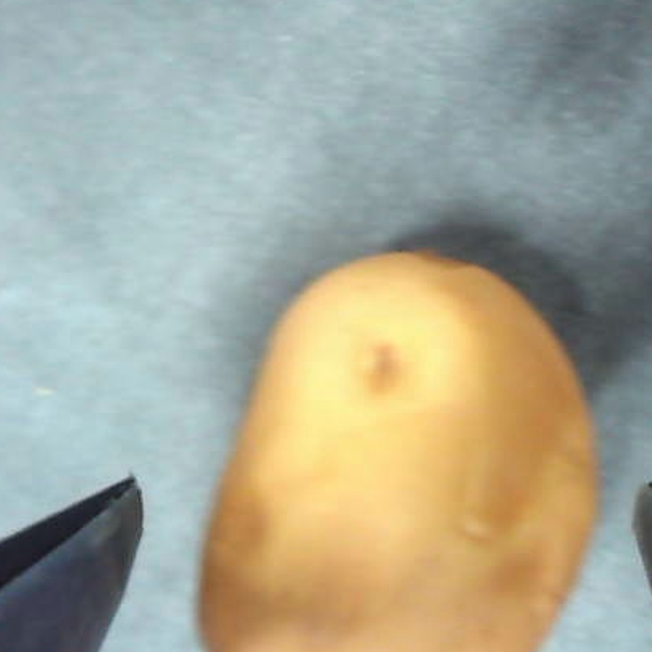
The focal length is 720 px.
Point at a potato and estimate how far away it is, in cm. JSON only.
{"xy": [397, 490], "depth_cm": 9.9}
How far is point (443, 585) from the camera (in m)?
0.099
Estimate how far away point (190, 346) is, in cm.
15.3
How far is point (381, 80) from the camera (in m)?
0.141
